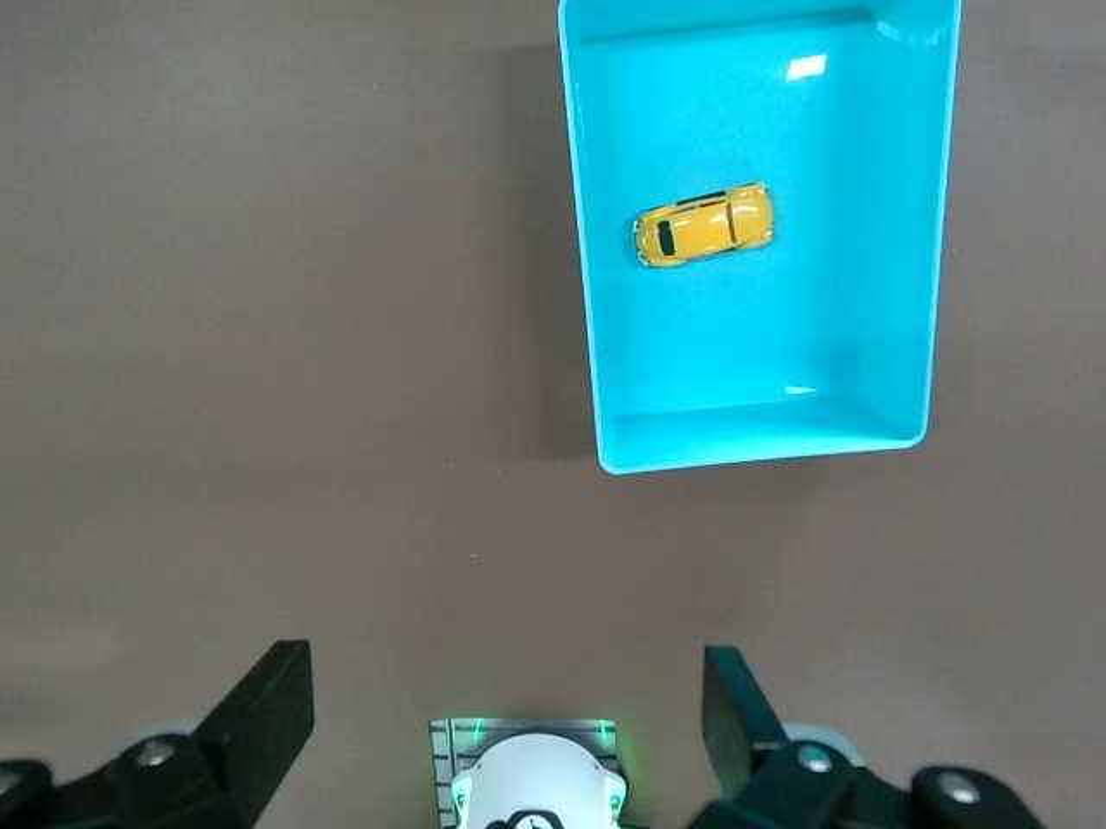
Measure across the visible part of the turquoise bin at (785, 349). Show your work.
Actual size ≈ 25.8 cm
Edge pixels: (579, 236), (940, 236)
Size in the image = 940 - 579 = 361 px
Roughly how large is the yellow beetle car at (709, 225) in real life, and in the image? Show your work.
Actual size ≈ 10.6 cm
Edge pixels: (636, 244), (772, 210)
Size in the image = √((772 - 636)² + (244 - 210)²) = 140 px
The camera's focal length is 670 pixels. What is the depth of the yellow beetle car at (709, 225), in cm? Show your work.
Distance = focal length · actual size / size in the image = 670 · 10.6 / 140 = 50.7 cm
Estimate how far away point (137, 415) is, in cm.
60.0
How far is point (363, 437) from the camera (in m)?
0.604
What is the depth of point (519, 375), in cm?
58.2
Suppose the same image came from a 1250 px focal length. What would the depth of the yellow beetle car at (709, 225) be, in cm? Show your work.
Distance = focal length · actual size / size in the image = 1250 · 10.6 / 140 = 94.6 cm
